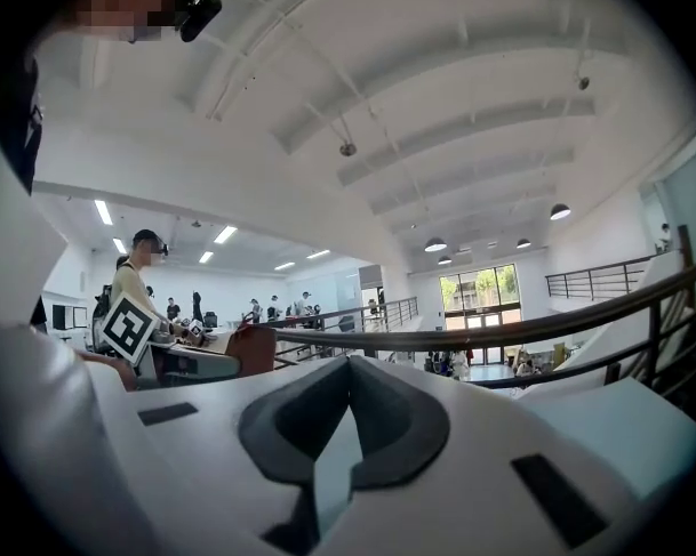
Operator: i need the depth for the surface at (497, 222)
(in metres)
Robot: 4.30
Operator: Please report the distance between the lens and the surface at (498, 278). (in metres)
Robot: 5.09
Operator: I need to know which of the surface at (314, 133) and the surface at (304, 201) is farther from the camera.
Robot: surface at (304, 201)
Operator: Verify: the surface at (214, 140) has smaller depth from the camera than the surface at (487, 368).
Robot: Yes
